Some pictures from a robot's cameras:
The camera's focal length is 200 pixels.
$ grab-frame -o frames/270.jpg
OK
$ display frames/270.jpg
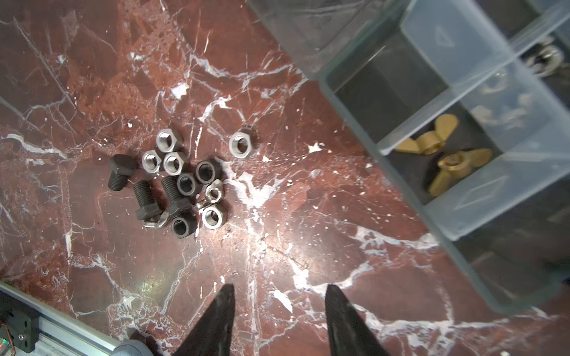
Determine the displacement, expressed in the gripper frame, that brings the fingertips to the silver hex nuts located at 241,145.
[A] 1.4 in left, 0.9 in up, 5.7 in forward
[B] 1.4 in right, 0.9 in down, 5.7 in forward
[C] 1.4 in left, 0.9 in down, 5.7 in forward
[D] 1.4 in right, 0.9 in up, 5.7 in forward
A

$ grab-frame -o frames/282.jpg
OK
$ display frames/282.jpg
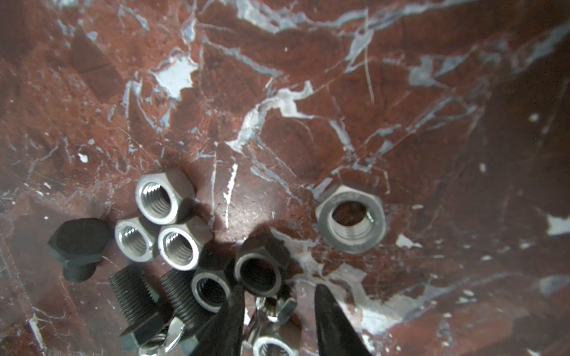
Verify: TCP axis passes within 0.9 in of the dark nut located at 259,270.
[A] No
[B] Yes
B

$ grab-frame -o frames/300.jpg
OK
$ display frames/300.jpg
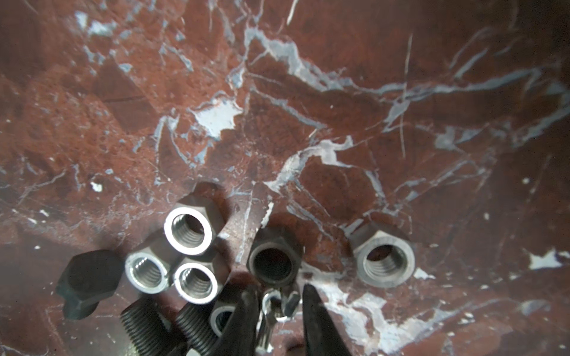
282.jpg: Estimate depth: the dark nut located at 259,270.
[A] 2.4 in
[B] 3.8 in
B

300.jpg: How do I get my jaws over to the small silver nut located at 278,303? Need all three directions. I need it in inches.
0.0 in right, 0.4 in down, 0.1 in forward.

